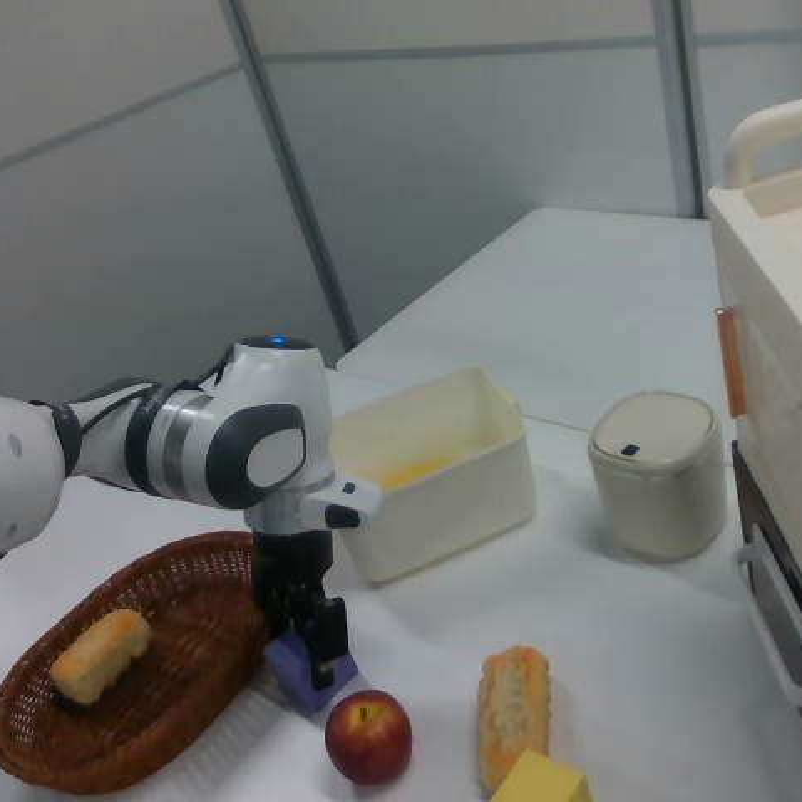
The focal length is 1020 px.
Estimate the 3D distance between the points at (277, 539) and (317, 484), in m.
0.069
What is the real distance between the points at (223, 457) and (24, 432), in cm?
19.8
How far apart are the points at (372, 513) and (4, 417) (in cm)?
37.9
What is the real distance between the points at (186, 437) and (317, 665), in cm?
28.9
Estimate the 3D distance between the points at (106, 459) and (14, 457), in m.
0.236
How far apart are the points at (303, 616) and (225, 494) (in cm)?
20.3
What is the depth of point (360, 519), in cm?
94.5
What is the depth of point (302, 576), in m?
0.968
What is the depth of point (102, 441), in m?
0.858
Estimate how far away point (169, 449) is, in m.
0.838
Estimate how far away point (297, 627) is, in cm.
98.6
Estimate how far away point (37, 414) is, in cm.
67.2
